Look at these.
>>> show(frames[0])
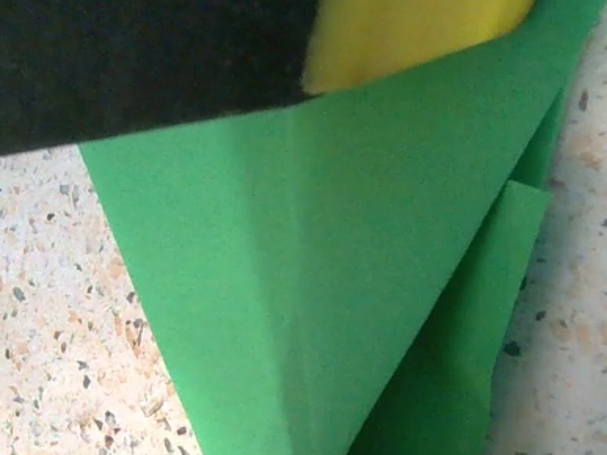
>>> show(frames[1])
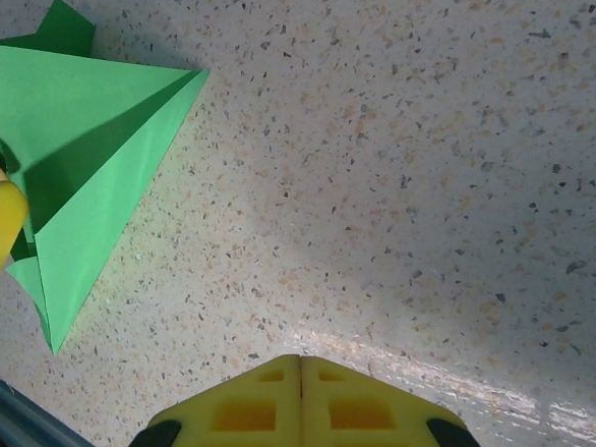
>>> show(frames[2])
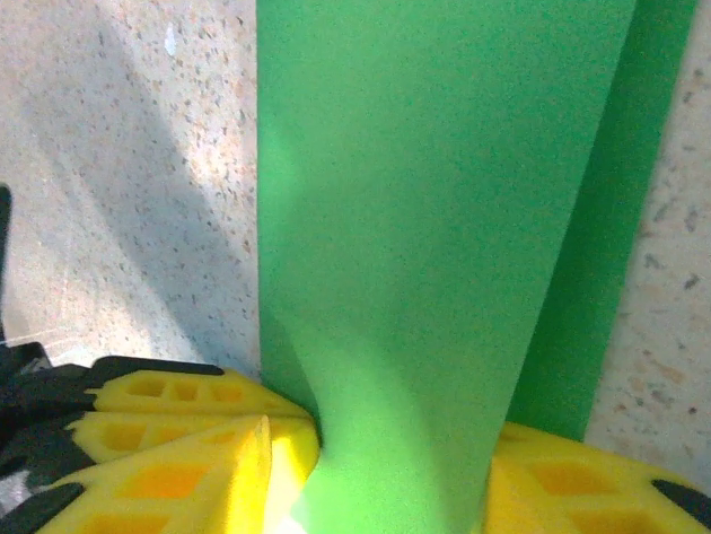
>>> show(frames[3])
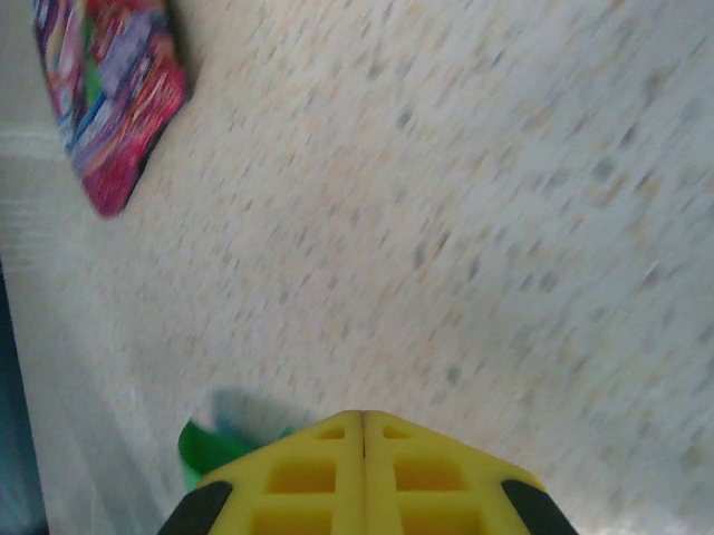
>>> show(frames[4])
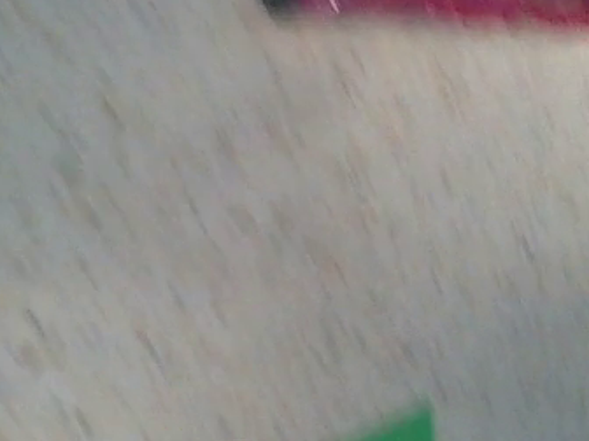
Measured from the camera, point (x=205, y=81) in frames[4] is 6.1in away.
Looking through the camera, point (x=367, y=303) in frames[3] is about 5.2in away.
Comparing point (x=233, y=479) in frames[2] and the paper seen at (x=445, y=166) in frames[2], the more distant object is the paper seen at (x=445, y=166) in frames[2].
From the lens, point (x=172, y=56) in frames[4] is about 5.9in away.
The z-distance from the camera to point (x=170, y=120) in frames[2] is 6.5in.
